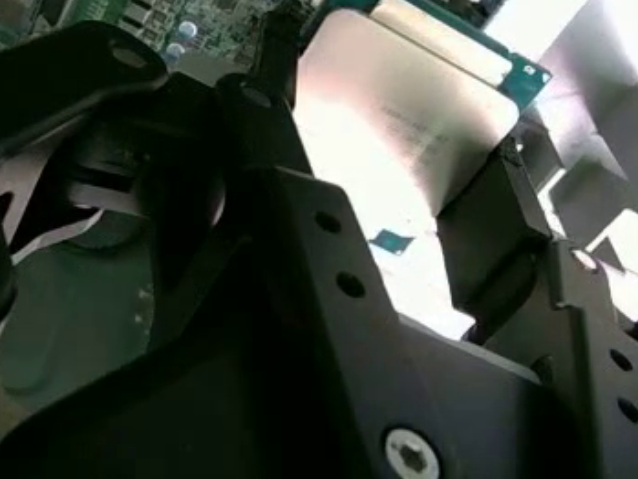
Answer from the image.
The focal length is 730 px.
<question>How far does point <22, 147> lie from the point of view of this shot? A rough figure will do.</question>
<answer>8 centimeters</answer>
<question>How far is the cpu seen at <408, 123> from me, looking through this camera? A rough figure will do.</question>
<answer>15 centimeters</answer>
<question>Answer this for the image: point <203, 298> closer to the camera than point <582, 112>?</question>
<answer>yes</answer>
